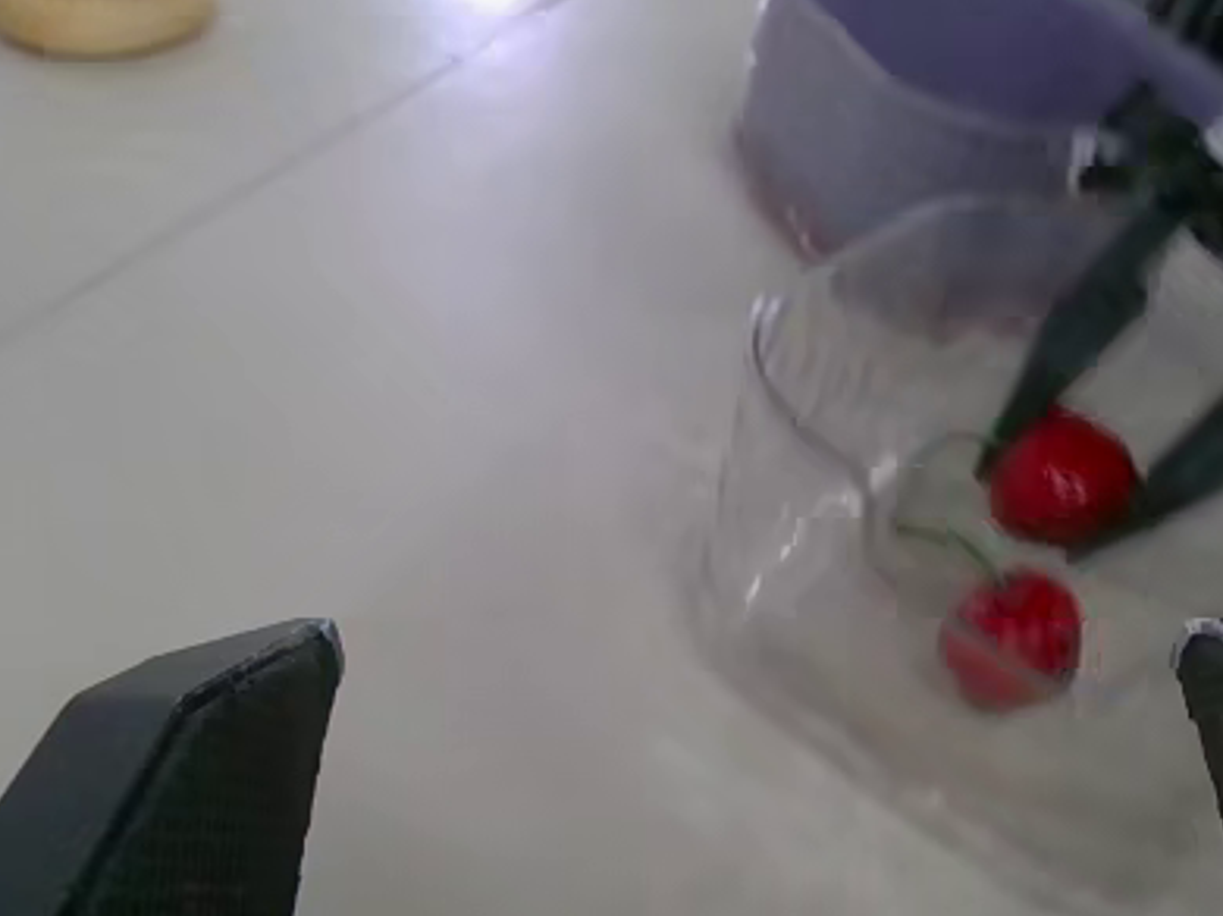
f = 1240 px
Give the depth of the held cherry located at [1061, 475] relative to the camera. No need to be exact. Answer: 27 cm.
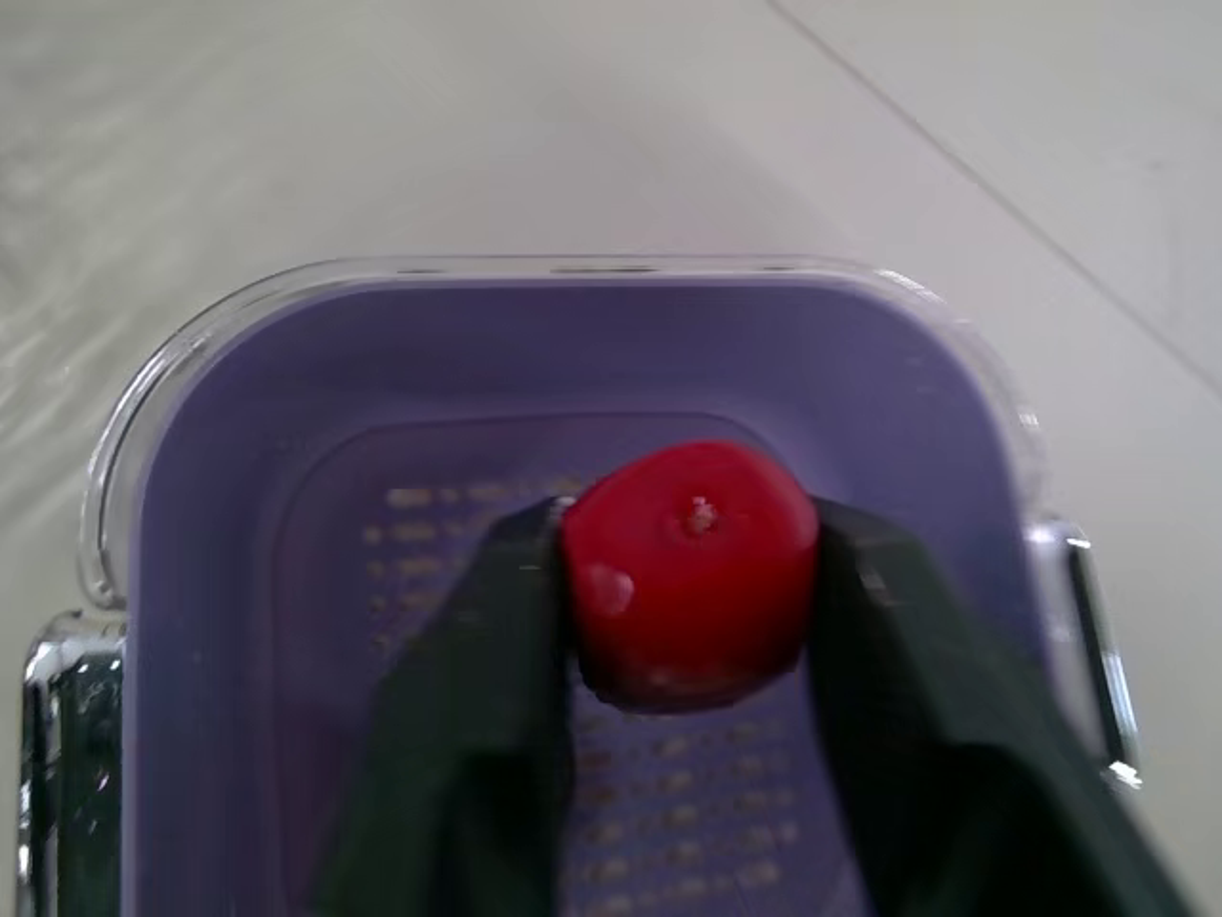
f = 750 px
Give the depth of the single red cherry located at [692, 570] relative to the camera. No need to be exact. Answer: 8 cm.
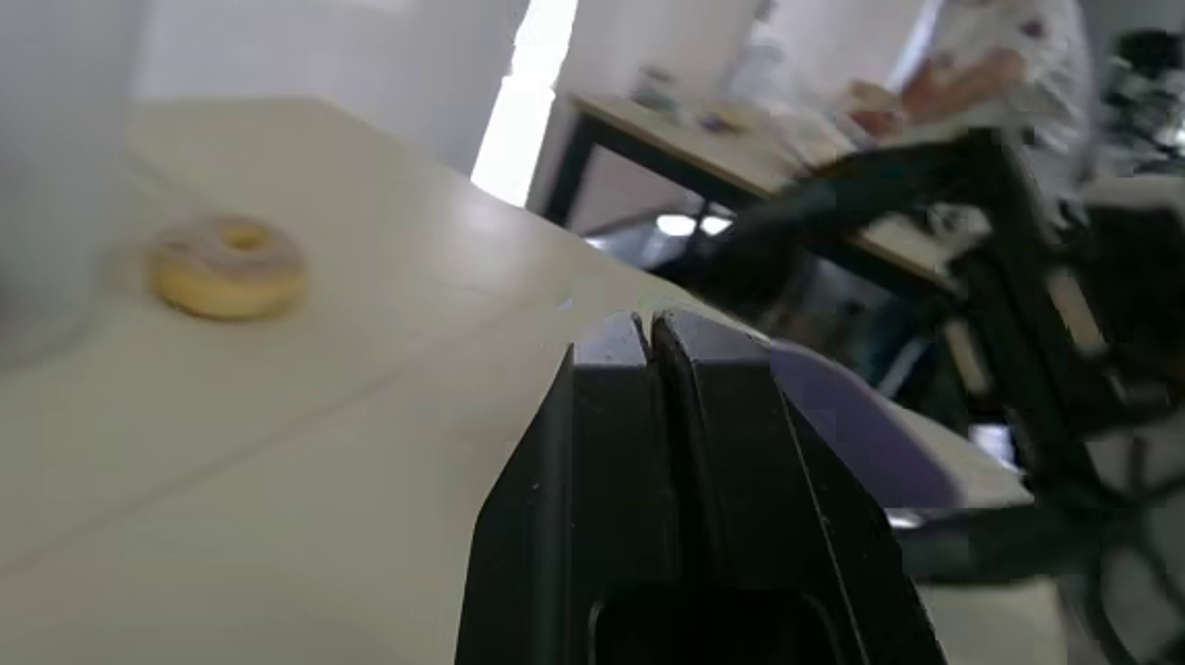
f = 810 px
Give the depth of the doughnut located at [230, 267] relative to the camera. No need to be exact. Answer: 44 cm.
